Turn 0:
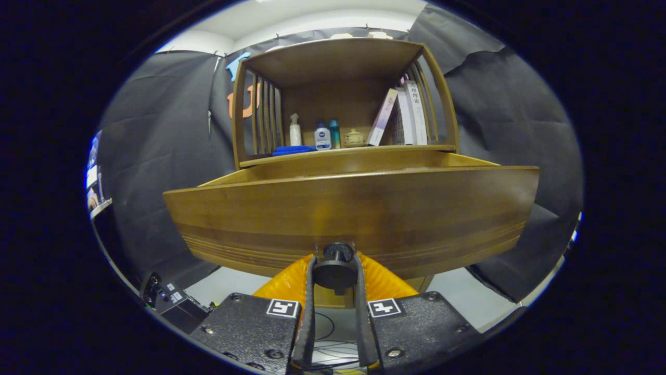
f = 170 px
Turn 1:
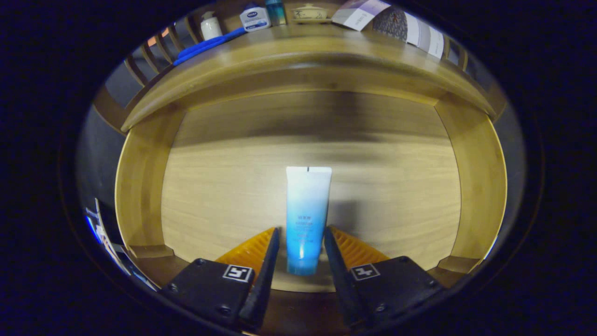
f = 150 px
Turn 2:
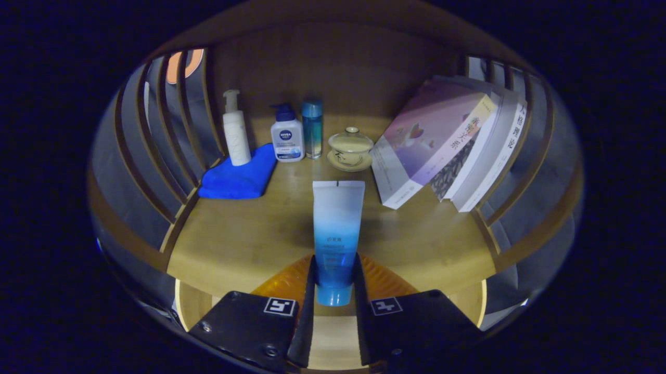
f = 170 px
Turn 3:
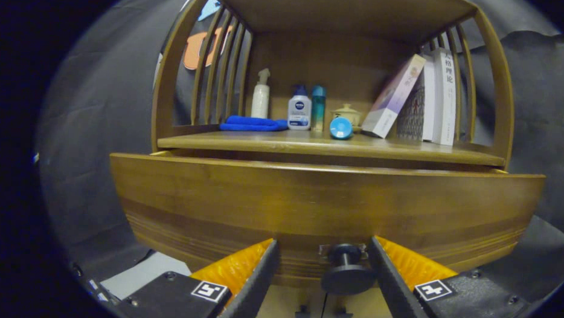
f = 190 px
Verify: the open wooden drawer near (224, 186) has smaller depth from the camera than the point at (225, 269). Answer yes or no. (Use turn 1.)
no
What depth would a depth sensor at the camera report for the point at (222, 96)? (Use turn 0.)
~84.8 centimetres
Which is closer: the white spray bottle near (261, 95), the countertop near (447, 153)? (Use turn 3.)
the countertop
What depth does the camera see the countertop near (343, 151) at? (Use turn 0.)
~34.3 centimetres
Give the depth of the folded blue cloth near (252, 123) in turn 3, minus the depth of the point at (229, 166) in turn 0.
-63.3 centimetres
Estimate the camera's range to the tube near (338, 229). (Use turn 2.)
~11.2 centimetres
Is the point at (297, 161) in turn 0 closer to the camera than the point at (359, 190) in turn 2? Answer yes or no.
no
